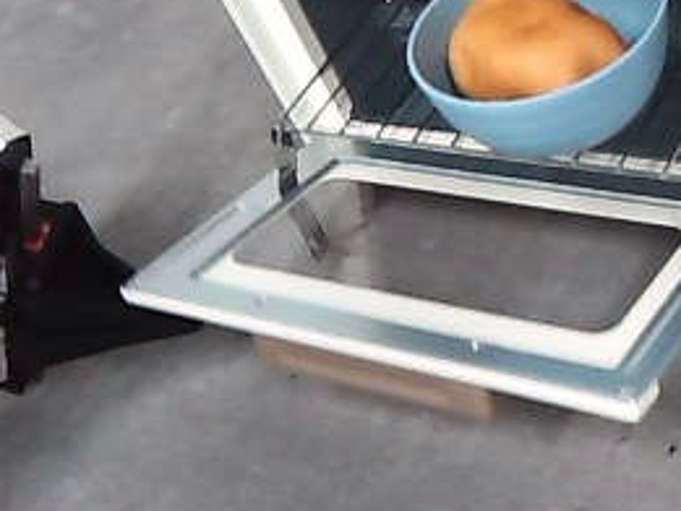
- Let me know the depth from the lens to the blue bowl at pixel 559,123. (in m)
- That's 0.50 metres.
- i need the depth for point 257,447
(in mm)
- That's 610 millimetres.
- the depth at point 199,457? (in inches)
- Close to 24 inches.
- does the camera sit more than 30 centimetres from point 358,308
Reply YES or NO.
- YES
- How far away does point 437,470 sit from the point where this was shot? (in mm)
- About 552 millimetres.
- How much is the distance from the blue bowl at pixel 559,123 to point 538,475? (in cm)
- Around 16 centimetres, point to point.
